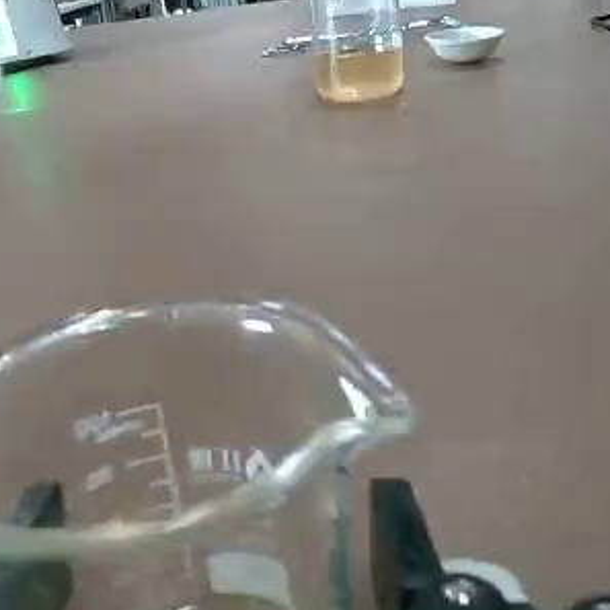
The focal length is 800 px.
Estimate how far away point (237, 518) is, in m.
0.123
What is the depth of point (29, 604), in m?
0.117
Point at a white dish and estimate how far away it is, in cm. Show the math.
Position in the image: (471, 44)
Edges: (430, 45), (498, 45)
Span in pixels = 498 - 430 = 68 px
True span ≈ 5.8 cm
Depth = focal length * true span / span in pixels = 800 * 5.8 / 68 = 68.2 cm
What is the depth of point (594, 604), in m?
0.106
